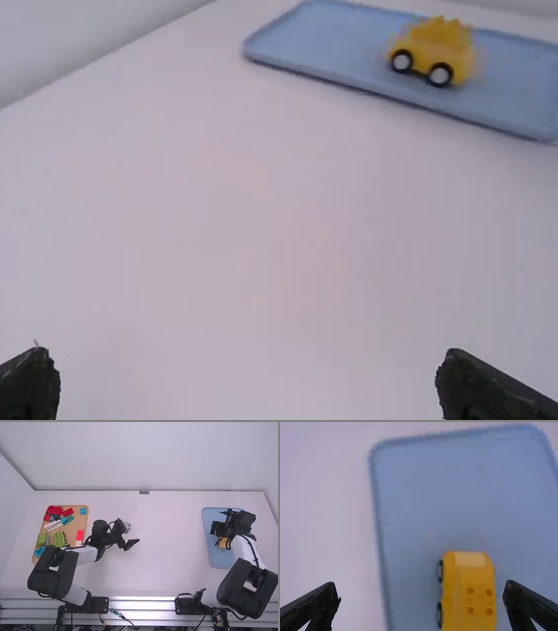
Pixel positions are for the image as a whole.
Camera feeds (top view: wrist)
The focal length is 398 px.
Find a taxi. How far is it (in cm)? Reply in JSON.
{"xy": [436, 51], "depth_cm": 45.2}
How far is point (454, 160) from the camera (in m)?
0.368
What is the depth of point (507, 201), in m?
0.332
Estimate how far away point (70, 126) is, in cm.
38.2
